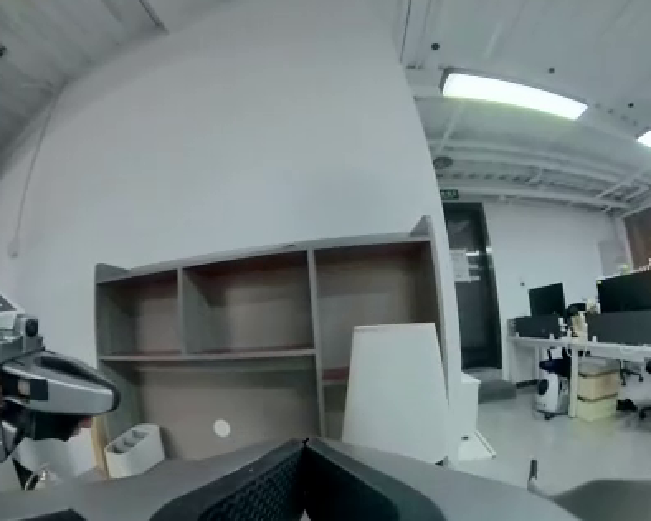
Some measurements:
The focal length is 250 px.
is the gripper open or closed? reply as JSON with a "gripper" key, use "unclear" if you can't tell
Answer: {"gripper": "unclear"}
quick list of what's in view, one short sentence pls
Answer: There's a grey shelving unit, a white panel, a white bin, ceiling lights, a dark door, desks with monitors, and parts of a robot.
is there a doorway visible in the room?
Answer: Yes, there's a dark door on the right side of the room.
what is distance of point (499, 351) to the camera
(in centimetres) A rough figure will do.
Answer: 290 centimeters
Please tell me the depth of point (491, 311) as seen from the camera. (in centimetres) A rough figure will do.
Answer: 306 centimeters
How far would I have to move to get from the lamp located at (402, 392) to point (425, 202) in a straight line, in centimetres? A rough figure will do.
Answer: 54 centimeters
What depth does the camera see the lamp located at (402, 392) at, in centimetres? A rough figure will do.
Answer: 26 centimeters
